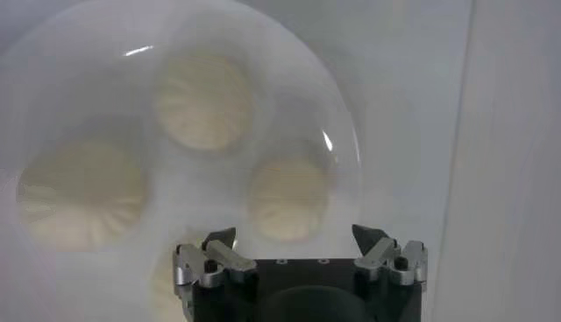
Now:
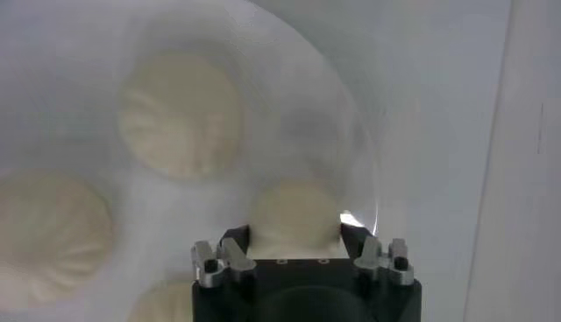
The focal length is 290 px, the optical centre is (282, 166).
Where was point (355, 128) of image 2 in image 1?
[341, 119]
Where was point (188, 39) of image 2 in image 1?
[211, 41]
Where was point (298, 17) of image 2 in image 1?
[298, 28]
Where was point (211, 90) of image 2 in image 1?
[227, 82]
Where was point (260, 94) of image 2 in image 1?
[266, 87]
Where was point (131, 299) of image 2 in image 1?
[154, 249]
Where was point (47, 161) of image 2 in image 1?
[97, 130]
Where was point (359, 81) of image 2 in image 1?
[345, 82]
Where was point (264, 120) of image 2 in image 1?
[268, 108]
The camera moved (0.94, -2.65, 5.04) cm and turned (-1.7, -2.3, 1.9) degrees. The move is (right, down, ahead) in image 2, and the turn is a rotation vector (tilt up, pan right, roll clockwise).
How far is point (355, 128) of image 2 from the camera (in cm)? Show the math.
In image 1: (341, 119)
Lens distortion: small
Corrected for the turn = (341, 119) rotated by (1.7, 2.3, -1.9) degrees = (352, 108)
Disparity in y = 108 - 128 = -20 px
Pixels from centre = 108 - 166 = -58 px
Depth = (focal length * move down - pixels from centre * move ahead) / disparity = (290 * (-2.65) - (-58) * 5.04) / (-20) = (-768.5 - (-292.32)) / (-20) = -476.18 / (-20) = 23.8 cm
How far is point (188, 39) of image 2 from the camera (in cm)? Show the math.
In image 1: (211, 41)
Lens distortion: small
Corrected for the turn = (211, 41) rotated by (1.7, 2.3, -1.9) degrees = (218, 34)
Disparity in x = 218 - 188 = 30 px
Pixels from centre = 218 - 282 = -64 px
Depth = (focal length * move right - pixels from centre * move ahead) / disparity = (290 * 0.94 - (-64) * 5.04) / 30 = (272.6 - (-322.56)) / 30 = 595.16 / 30 = 19.8 cm
